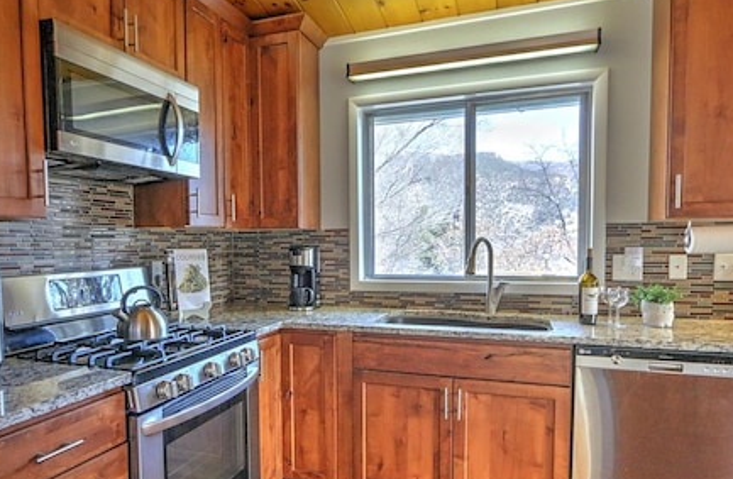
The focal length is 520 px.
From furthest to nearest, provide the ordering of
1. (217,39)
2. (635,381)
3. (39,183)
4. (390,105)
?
(390,105), (217,39), (635,381), (39,183)

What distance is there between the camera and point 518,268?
280cm

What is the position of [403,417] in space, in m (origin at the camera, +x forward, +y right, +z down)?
(2.29, 0.16, 0.79)

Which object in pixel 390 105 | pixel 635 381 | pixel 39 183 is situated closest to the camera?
pixel 39 183

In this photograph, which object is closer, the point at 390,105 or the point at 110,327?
the point at 110,327

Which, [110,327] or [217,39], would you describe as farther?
[217,39]

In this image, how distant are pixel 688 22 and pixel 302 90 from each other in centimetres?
168

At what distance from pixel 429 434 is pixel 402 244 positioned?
109cm

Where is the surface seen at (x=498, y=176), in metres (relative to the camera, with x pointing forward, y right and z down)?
(2.84, 0.67, -0.32)

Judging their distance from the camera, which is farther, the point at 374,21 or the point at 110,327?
the point at 374,21

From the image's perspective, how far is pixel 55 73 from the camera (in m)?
1.54

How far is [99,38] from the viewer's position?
1.75 metres

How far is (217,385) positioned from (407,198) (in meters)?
1.59

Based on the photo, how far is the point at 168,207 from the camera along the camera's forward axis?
7.43 ft

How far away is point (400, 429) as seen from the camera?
2.30m

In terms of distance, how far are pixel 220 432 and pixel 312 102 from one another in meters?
1.82

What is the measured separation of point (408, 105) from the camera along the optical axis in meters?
2.94

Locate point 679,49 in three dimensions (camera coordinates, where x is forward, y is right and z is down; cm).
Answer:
(231, 124, -75)

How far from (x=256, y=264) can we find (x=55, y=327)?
1.40 m

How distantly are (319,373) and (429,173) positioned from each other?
1.26 meters

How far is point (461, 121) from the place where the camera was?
2.91 metres

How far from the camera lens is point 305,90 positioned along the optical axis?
2.82 m

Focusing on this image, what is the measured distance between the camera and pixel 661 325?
228cm
